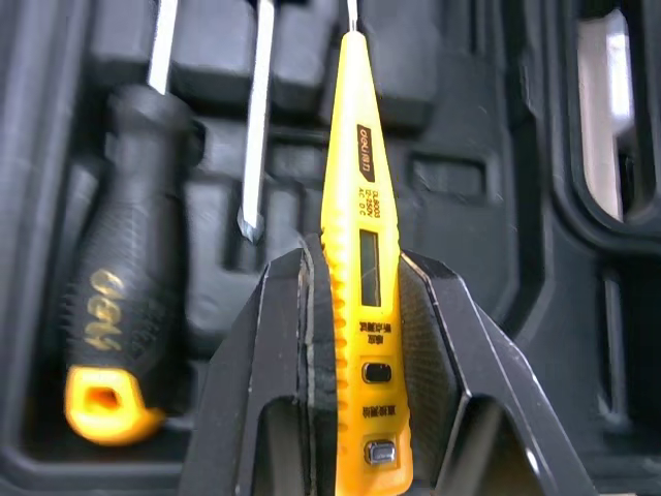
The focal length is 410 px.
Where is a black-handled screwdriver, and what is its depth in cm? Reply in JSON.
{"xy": [118, 310], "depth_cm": 9.6}
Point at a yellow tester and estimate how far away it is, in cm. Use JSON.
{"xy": [362, 249], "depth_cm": 9.0}
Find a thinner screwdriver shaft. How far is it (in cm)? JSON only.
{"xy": [252, 125], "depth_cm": 11.6}
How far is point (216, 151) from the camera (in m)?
0.12
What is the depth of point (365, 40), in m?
0.12
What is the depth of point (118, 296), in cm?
9.7
